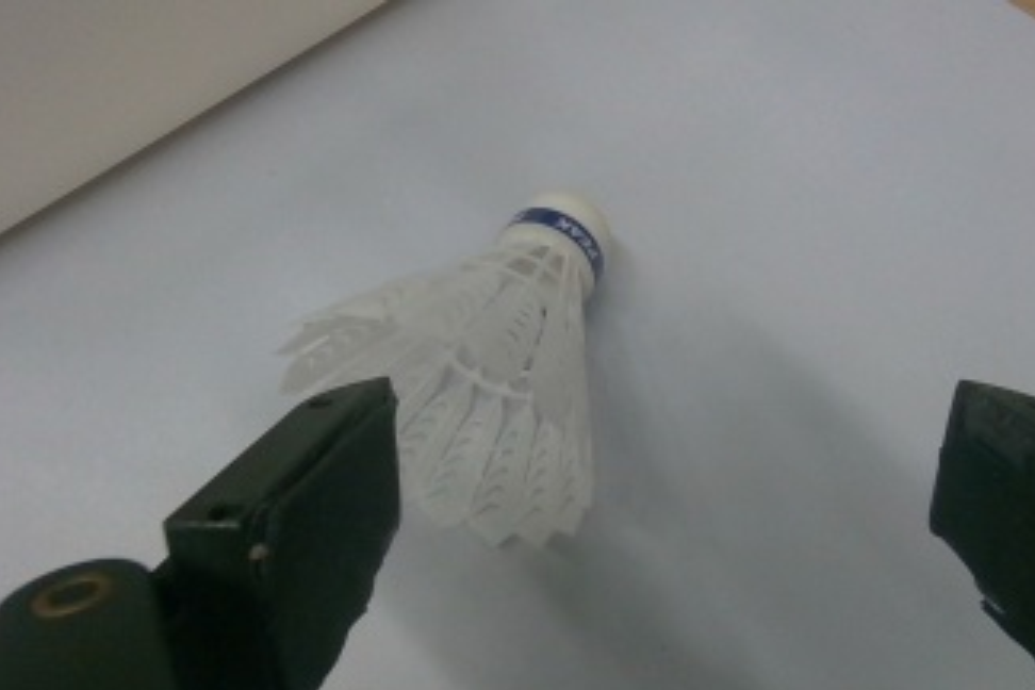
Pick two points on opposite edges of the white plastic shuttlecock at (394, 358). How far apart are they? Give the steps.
Actual size ≈ 7.2 cm
Edges: (282, 351), (582, 372)
Apparent size = √((582 − 282)² + (372 − 351)²) = 301 px
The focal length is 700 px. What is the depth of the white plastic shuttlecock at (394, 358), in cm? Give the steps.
Depth = focal length × actual size ÷ apparent size = 700 × 7.2 ÷ 301 = 16.7 cm
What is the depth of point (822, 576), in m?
0.159
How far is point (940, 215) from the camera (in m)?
0.202
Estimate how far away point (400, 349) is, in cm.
16.2
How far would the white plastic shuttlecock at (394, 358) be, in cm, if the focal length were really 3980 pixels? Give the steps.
Depth = focal length × actual size ÷ apparent size = 3980 × 7.2 ÷ 301 = 95.2 cm
